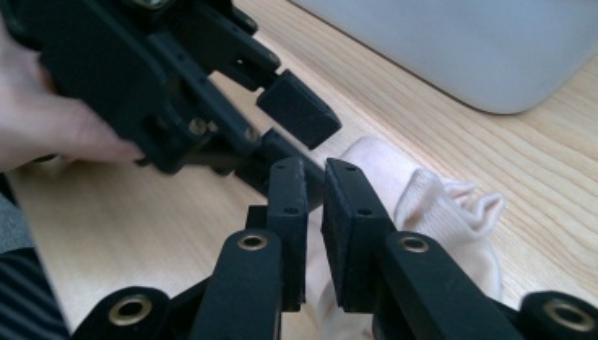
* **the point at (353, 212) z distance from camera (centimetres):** 7.1
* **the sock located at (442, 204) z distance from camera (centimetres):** 13.6
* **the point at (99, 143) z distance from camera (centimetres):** 13.1
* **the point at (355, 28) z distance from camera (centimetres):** 24.3
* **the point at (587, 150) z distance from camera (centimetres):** 19.4
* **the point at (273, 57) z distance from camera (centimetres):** 16.6
